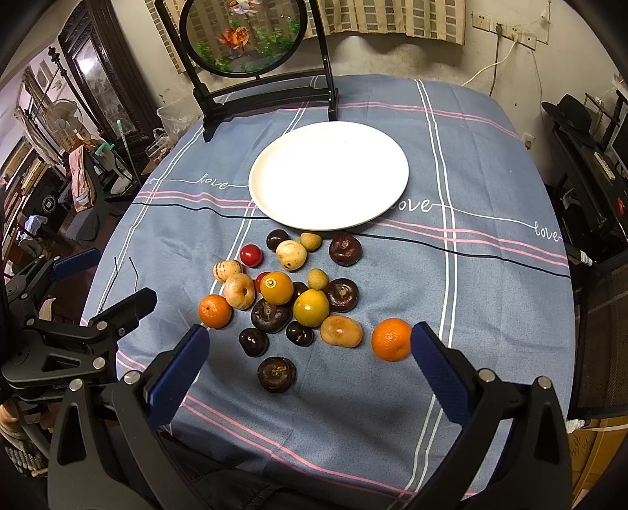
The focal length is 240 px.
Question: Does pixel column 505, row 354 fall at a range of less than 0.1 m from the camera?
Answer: No

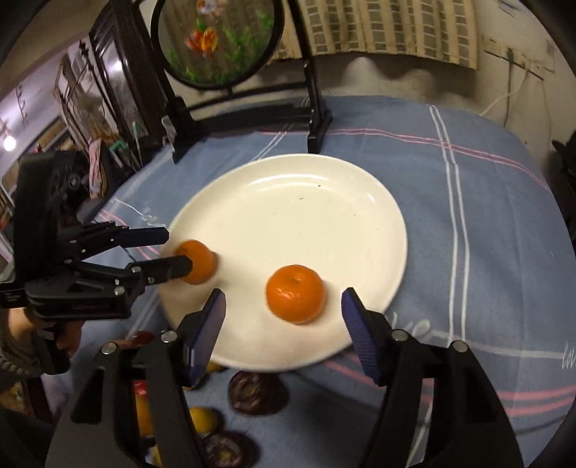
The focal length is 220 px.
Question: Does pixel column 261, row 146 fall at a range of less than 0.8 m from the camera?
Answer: Yes

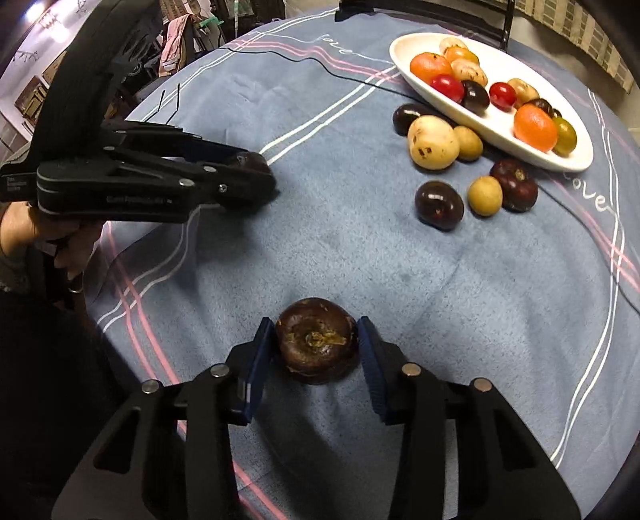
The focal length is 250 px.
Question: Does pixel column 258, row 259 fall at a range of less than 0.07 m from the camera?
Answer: No

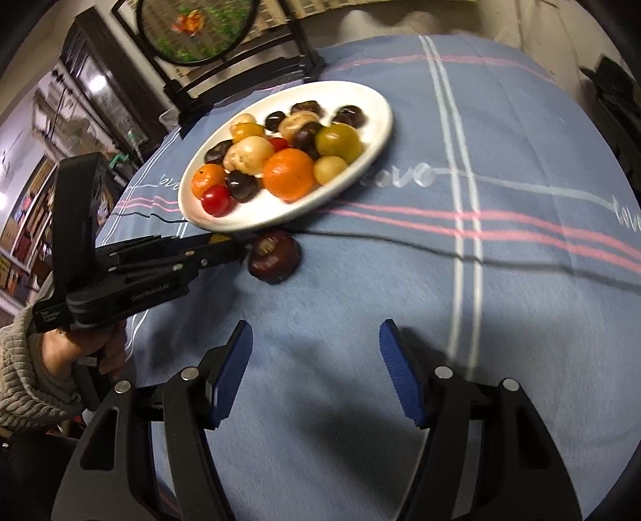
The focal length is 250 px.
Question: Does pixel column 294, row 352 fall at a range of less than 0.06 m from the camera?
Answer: No

